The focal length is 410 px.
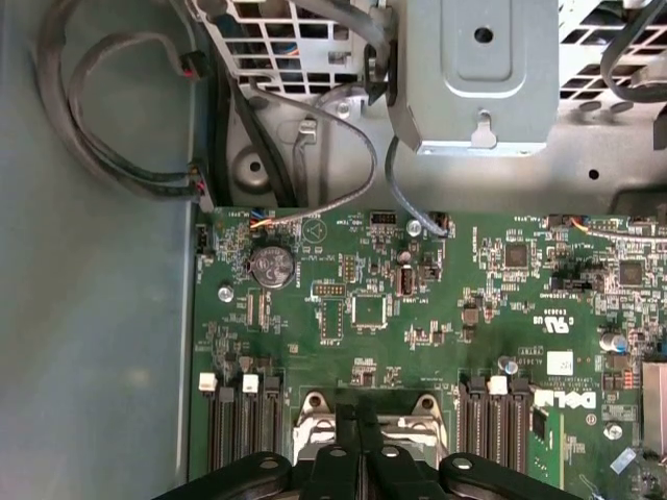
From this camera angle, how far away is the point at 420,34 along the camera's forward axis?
12.9cm

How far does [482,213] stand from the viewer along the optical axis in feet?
0.688

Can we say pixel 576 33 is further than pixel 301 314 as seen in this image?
No

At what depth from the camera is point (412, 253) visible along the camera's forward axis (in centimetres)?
20.9

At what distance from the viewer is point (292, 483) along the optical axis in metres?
0.103

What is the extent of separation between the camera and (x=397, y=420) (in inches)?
7.89

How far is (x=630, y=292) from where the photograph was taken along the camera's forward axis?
0.677ft

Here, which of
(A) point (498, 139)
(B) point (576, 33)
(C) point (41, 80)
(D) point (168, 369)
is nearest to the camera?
(C) point (41, 80)

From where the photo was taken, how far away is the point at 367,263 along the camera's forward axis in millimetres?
209

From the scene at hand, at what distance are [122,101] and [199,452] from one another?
0.165 m

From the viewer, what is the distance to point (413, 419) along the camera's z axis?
20.0 centimetres

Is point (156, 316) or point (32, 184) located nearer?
point (32, 184)

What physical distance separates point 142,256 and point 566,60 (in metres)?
0.197

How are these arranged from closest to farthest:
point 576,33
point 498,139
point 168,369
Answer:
1. point 498,139
2. point 576,33
3. point 168,369

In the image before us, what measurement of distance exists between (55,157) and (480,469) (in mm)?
137

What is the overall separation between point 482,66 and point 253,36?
92mm

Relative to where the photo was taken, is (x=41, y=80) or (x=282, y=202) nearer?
(x=41, y=80)

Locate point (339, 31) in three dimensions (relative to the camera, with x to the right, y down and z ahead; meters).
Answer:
(0.002, -0.088, 0.162)

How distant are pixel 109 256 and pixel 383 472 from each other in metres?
0.108

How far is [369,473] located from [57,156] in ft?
0.393

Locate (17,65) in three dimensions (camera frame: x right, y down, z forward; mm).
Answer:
(-75, -45, 96)

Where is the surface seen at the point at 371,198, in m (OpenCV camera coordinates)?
(0.020, -0.030, 0.224)

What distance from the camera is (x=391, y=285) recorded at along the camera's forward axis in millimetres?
209
